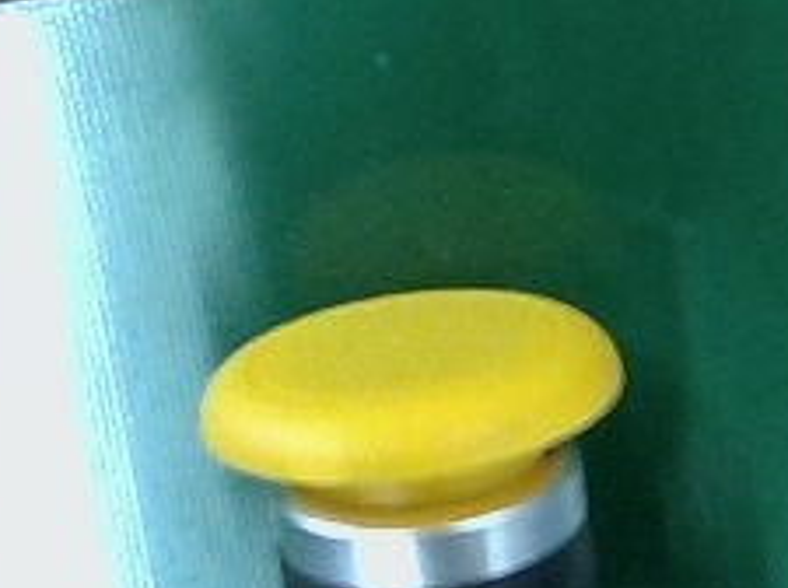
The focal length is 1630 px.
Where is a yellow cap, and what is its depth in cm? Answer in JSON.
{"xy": [418, 404], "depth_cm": 14.7}
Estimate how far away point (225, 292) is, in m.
0.17
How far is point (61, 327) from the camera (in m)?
0.18
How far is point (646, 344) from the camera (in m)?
0.17
